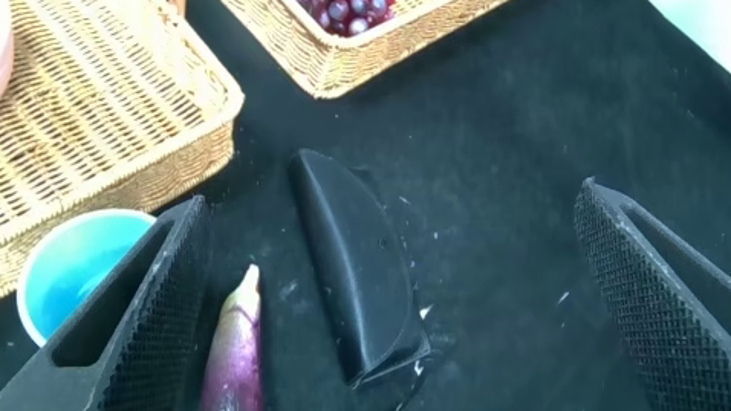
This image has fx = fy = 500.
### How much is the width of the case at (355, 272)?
It's about 0.069 metres across.

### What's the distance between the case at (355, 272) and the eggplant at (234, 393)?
Roughly 0.112 metres in a straight line.

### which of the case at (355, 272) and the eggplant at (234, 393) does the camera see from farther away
The case is further.

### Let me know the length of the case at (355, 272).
It measures roughly 0.166 metres.

